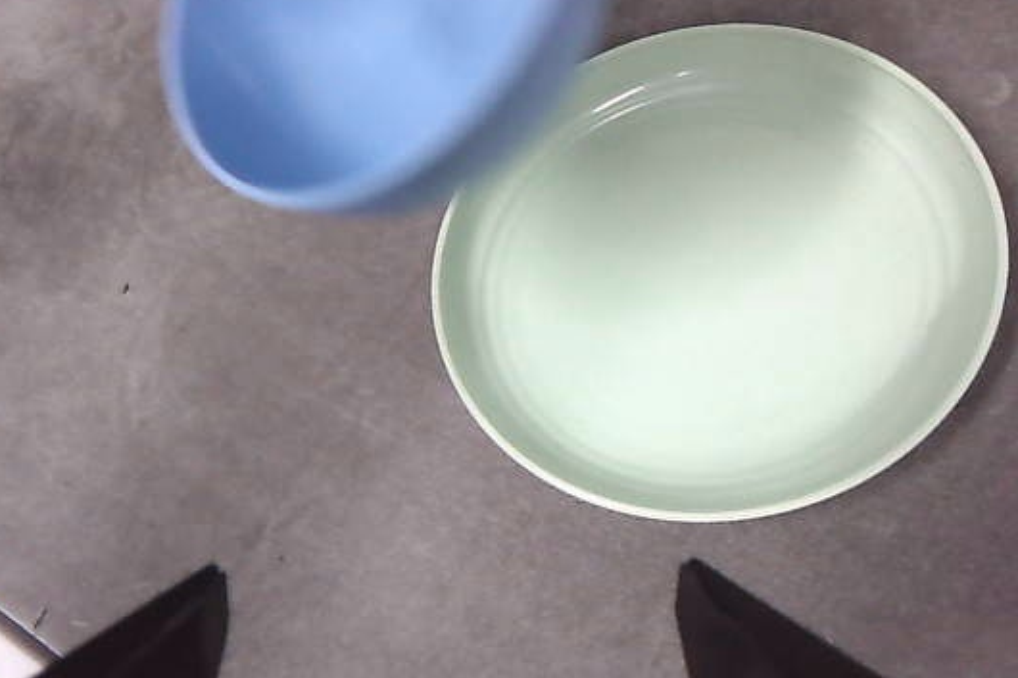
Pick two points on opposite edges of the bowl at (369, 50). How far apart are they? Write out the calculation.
Physical size: about 13.8 cm
Edge pixels: (162, 70), (569, 70)
Size in pixels = 569 - 162 = 407 px
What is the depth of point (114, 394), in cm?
40.2
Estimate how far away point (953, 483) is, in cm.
28.8
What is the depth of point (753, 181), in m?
0.34
